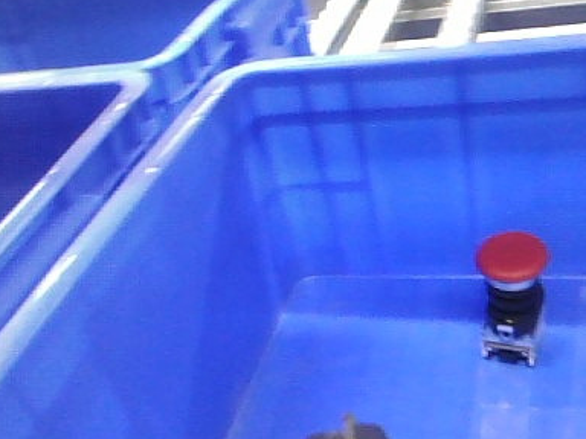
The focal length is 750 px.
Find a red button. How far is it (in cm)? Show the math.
Position in the image: (513, 256)
Opposite edges: (476, 257), (548, 257)
Apparent size = 548 - 476 = 72 px
True size ≈ 3.7 cm
Distance from the camera = focal length × true size / apparent size = 750 × 3.7 / 72 = 38.5 cm
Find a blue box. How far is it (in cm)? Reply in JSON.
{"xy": [286, 249], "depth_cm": 51.5}
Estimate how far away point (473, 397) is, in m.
0.430
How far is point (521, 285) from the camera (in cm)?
39.8
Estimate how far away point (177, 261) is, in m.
0.387
